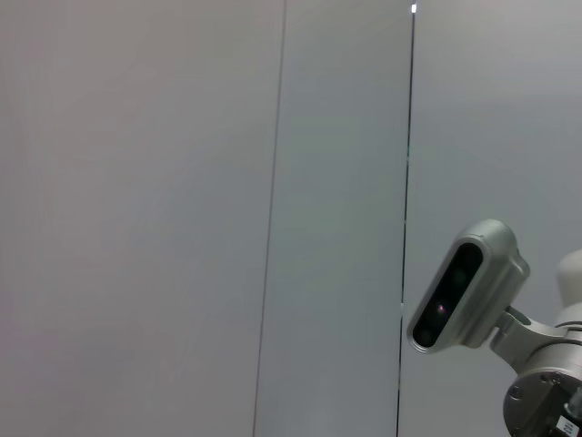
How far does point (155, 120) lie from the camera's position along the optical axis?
498 mm

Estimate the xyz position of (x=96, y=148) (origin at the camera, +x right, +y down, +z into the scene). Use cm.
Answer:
(-15.1, -5.8, 44.8)

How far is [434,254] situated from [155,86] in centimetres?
58.8

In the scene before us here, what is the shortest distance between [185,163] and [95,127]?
0.101 metres

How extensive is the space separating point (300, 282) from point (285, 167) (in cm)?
14.3

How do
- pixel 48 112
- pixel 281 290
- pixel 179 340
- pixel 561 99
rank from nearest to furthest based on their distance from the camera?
pixel 48 112, pixel 179 340, pixel 281 290, pixel 561 99

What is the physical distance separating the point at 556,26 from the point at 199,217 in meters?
0.667

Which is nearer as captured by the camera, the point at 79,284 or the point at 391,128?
the point at 79,284

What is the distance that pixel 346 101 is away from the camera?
30.79 inches

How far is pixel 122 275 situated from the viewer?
46.7 centimetres

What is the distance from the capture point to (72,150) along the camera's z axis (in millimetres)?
430

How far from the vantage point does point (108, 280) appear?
45.6 cm

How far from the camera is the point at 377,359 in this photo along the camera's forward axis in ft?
2.832

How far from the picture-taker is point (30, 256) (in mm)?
403

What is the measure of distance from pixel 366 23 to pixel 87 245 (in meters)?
0.575

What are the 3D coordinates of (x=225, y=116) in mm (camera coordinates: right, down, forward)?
(-61, -108, 574)

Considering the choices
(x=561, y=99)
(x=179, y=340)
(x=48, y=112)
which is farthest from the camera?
(x=561, y=99)

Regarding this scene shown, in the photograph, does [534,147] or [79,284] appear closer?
[79,284]

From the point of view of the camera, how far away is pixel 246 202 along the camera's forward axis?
600mm

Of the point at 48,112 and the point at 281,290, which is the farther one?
the point at 281,290

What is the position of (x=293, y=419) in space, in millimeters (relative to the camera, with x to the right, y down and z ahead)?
(10, 239, 672)

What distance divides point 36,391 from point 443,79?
2.593ft

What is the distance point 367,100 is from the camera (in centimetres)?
83.4
